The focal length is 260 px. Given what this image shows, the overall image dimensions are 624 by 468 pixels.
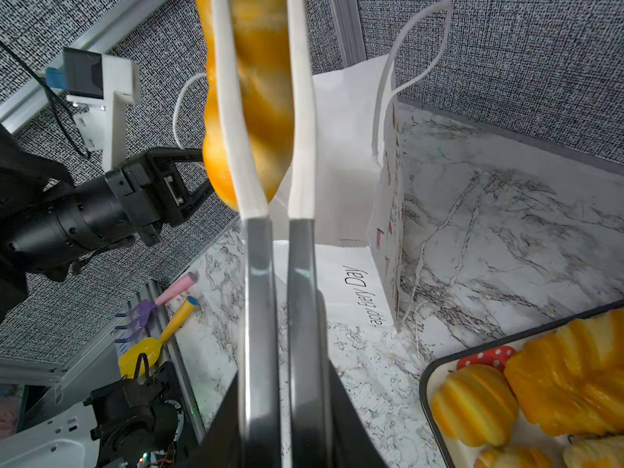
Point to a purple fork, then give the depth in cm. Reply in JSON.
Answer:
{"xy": [140, 314], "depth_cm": 57.9}

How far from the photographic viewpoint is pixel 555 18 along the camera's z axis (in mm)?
379

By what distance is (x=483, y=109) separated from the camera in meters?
0.535

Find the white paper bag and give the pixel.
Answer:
[343, 162]

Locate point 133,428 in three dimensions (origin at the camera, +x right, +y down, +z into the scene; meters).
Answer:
(-0.249, 0.254, 0.352)

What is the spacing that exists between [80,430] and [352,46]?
2.748 ft

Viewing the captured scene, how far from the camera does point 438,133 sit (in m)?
0.550

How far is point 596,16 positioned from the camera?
1.157 ft

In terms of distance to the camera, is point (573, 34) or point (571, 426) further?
point (573, 34)

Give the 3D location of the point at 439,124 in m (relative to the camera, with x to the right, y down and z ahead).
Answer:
(0.261, -0.213, 0.559)

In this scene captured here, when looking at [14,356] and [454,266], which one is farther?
[14,356]

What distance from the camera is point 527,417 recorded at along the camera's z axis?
1.005ft

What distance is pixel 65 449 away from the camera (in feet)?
0.983

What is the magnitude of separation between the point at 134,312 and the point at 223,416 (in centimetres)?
67.9

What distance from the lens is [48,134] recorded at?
1.258 feet

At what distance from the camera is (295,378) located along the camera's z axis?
0.064 metres

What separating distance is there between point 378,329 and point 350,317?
0.052 m

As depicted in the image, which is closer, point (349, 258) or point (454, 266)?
point (349, 258)

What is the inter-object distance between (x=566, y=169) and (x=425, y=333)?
32.7cm
